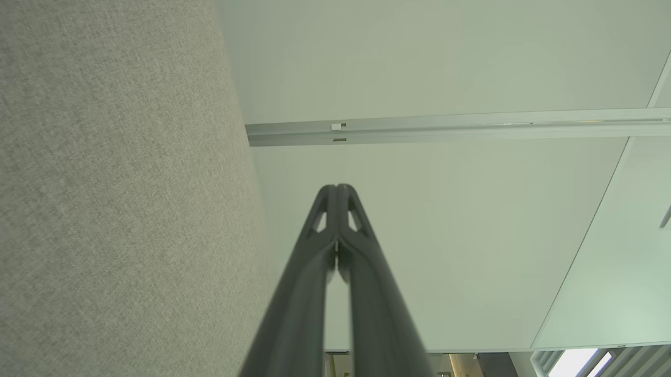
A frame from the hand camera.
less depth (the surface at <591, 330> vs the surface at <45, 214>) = surface at <45, 214>
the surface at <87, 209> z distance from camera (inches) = 6.1
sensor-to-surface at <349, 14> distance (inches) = 23.8
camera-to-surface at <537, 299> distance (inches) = 44.1
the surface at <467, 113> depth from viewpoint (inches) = 28.8
